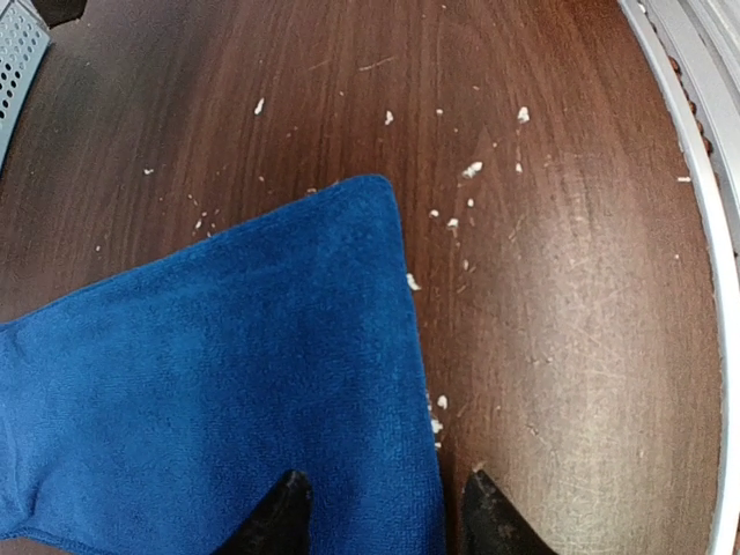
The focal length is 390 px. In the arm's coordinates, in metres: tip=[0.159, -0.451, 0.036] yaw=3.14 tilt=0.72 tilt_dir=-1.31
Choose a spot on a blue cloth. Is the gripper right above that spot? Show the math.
Blue cloth: at (243, 359)
Going straight down, the gripper lands at: (396, 477)
Error right in the image ~ -0.055 m
Error up in the image ~ 0.037 m
Image right, in the arm's axes = (cos(yaw), sin(yaw)) = (cos(3.14), sin(3.14)) = (-1.000, 0.002)
Image up, in the arm's axes = (-sin(yaw), cos(yaw)) = (-0.002, -1.000)
Move = error right * image right + error up * image up = -0.055 * (-1.000, 0.002) + 0.037 * (-0.002, -1.000) = (0.055, -0.037) m
Goal = tip + move = (0.159, -0.451) + (0.055, -0.037) = (0.214, -0.488) m
Distance to move = sqrt(0.055**2 + (-0.037)**2) = 0.066 m
Lined up (within 0.02 m)? 0.066 >= 0.02, so no
